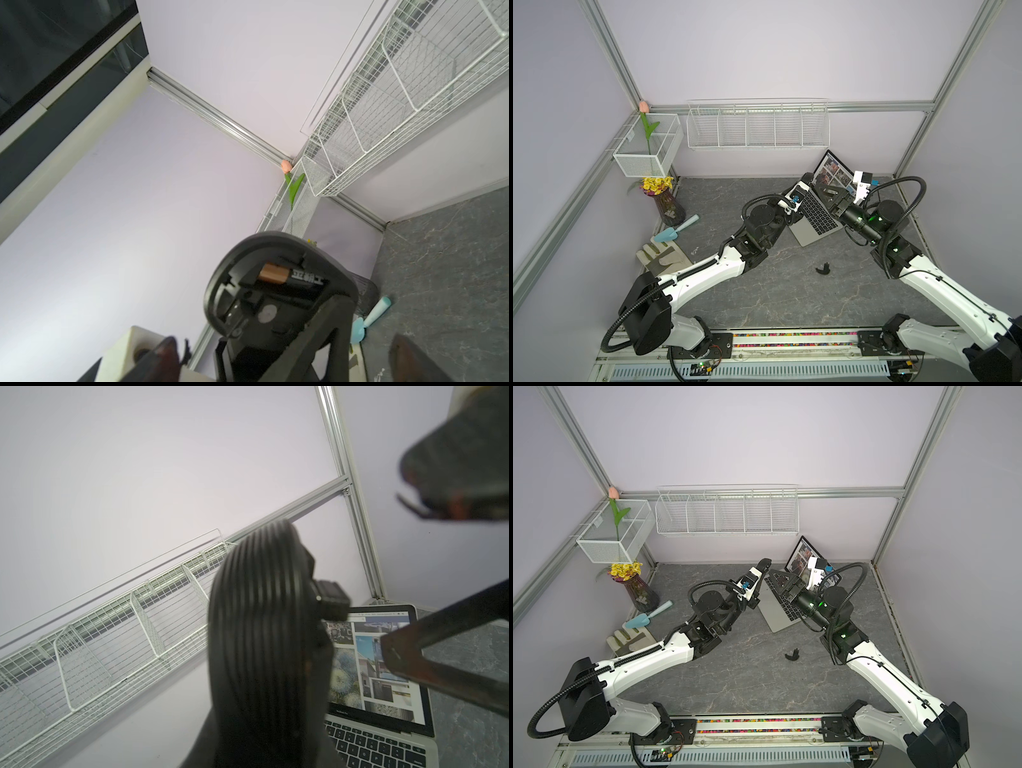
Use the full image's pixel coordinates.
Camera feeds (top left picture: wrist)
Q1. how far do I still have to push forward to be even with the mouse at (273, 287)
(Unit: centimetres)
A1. 3.1 centimetres

